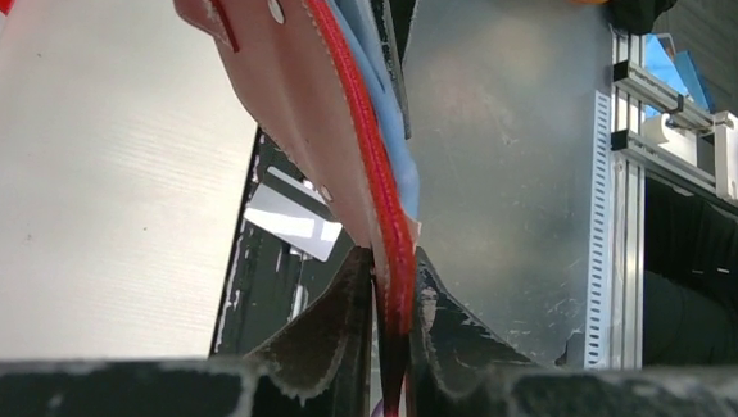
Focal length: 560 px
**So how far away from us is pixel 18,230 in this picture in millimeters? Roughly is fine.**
397 mm

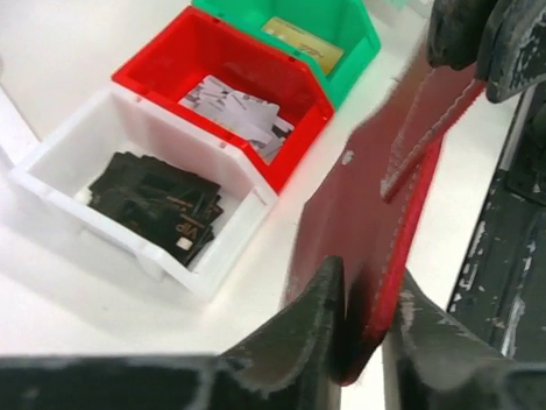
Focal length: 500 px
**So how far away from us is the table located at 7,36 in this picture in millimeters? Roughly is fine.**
609 mm

